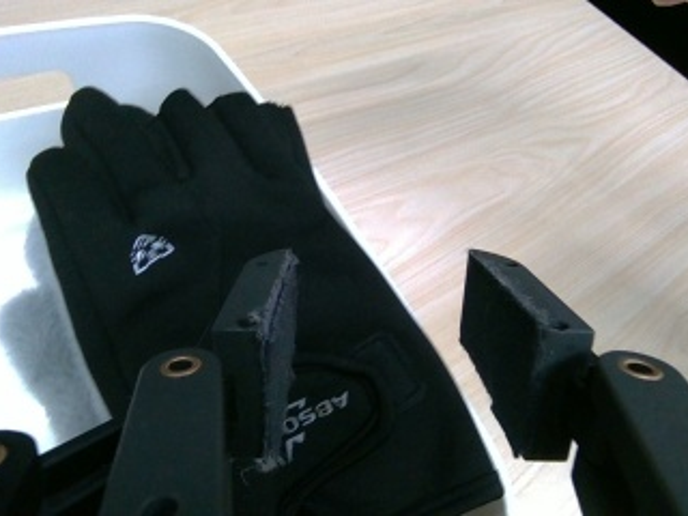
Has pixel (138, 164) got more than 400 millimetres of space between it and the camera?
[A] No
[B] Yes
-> A
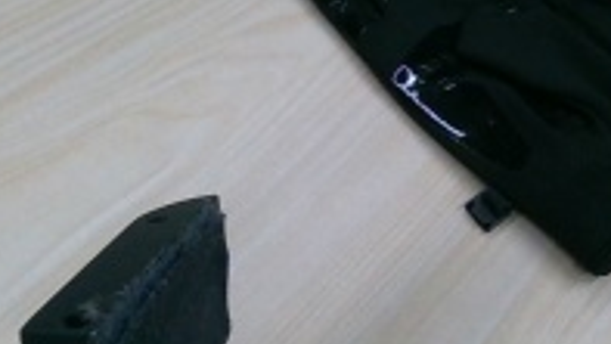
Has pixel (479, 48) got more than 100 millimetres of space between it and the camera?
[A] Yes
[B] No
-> A
